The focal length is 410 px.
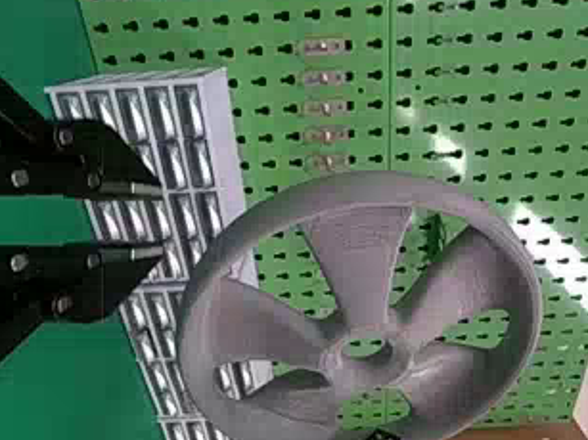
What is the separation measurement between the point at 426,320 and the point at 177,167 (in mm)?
441

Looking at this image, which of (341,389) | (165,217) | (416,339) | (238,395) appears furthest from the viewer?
(238,395)

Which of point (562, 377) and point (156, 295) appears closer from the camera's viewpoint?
point (156, 295)

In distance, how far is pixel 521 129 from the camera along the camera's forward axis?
714mm

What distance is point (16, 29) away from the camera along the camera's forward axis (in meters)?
0.550

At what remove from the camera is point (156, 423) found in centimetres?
85.9

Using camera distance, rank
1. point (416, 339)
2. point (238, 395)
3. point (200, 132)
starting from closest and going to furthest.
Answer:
point (416, 339) → point (200, 132) → point (238, 395)

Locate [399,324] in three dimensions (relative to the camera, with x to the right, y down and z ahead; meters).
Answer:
(0.080, 0.079, 0.308)

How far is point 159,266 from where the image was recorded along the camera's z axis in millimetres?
713

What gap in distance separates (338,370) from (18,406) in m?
0.444

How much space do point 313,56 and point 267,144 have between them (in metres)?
0.174

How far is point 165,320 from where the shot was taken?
0.749 meters

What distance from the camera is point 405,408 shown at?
104.3 centimetres

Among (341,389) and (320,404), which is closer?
(341,389)

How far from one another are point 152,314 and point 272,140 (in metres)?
0.376

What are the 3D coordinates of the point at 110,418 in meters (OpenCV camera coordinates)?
(-0.304, 0.330, 0.707)

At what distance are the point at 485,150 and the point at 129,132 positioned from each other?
1.995 feet

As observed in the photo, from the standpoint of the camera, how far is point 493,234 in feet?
0.892

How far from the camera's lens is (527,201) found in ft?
2.562

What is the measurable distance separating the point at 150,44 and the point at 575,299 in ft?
3.277

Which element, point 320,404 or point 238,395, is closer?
point 320,404

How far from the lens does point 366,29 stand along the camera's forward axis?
0.662m

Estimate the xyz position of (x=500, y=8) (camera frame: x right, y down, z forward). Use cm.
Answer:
(33.3, -34.1, 63.7)
